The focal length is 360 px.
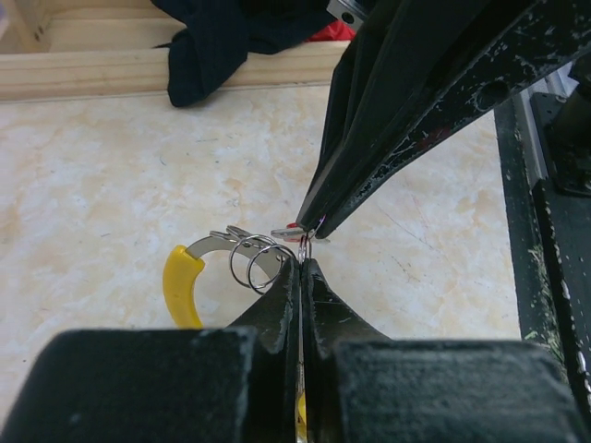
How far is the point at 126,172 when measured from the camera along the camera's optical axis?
37.1 centimetres

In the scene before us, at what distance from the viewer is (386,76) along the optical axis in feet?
0.355

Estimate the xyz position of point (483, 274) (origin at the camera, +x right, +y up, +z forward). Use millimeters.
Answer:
(162, -47, 318)

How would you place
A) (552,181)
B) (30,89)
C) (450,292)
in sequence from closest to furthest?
1. (450,292)
2. (552,181)
3. (30,89)

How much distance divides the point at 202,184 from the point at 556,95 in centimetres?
49.8

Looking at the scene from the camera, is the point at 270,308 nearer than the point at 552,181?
Yes

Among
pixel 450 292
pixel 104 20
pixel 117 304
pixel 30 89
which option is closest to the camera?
pixel 117 304

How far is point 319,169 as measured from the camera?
15.3 centimetres

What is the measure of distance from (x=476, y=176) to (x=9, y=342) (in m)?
0.450

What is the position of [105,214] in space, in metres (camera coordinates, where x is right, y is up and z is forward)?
(-0.182, 0.007, 0.335)

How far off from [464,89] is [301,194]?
0.865 feet

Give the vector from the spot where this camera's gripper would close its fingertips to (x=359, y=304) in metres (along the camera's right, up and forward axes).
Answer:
(0.047, -0.048, 0.144)

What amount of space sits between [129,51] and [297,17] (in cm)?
20.6

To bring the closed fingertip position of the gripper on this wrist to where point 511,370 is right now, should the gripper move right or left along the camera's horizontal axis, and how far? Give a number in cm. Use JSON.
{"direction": "right", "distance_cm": 1.8}

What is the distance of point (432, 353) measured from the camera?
33mm

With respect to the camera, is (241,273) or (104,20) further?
(104,20)

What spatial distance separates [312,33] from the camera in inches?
17.70

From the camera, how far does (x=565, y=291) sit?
0.310 meters

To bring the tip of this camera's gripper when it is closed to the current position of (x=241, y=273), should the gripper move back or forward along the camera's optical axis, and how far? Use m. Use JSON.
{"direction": "forward", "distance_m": 0.155}

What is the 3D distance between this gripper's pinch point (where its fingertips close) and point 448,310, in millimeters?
195

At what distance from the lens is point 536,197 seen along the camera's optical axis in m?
0.395

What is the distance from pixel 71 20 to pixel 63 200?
15.00 inches

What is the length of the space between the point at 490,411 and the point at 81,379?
0.117ft

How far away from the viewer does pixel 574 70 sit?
0.384 m

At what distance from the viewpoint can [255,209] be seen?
0.350 metres

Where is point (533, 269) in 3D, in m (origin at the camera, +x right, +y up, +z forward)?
(0.224, -0.045, 0.344)

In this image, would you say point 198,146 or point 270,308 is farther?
point 198,146
